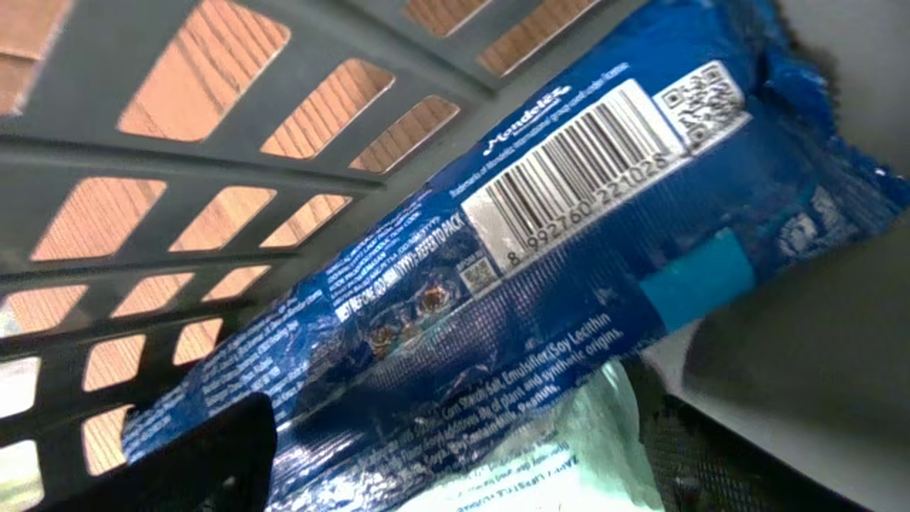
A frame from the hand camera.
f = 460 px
Would the horizontal pixel coordinate of the centre be smaller than that of the barcode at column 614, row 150?
[a] yes
[b] no
a
For someone behind the camera facing the same way, is the barcode on their right-hand side?
[a] no
[b] yes
b
Does hugging the left side of the frame give less or more clearance from the blue packet at column 668, row 179 than hugging the right side?
[a] less
[b] more
b
